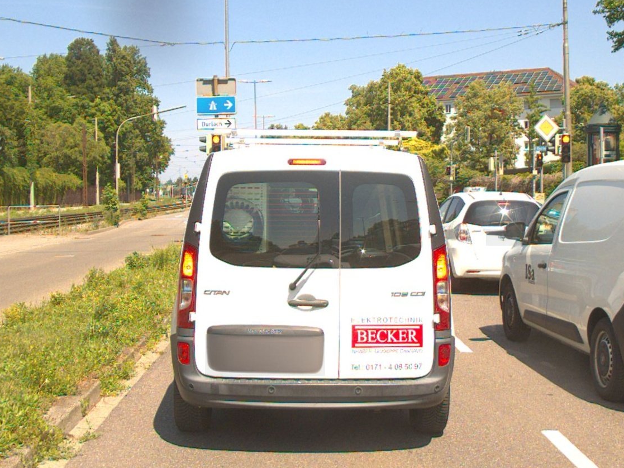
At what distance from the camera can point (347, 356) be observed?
5262 mm

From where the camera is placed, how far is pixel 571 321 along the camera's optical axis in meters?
7.70

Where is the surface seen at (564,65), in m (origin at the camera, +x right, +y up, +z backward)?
(11.63, 7.41, -41.22)

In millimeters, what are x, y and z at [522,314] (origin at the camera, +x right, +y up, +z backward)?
(2161, -783, -9300)

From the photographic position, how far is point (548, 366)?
8.01 metres

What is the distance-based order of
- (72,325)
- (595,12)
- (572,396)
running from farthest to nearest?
(595,12) → (72,325) → (572,396)

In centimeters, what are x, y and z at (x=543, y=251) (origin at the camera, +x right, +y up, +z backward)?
(223, -15, -868)

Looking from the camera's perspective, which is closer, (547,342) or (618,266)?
(618,266)

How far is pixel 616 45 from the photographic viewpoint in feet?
152

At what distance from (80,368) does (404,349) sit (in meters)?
2.57

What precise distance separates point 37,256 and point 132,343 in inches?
632

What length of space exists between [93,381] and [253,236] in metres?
1.90

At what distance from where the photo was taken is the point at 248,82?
6077cm

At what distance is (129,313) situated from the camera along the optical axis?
893 cm

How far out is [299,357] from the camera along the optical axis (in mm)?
5316

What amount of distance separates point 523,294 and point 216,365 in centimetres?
481

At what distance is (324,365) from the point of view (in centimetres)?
525

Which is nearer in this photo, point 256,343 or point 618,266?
point 256,343

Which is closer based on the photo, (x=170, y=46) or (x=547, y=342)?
(x=547, y=342)

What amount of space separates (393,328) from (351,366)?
33cm

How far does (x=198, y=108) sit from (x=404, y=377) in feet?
73.5

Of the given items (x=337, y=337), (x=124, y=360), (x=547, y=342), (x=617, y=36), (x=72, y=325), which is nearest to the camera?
(x=337, y=337)

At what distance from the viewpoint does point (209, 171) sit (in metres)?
5.28
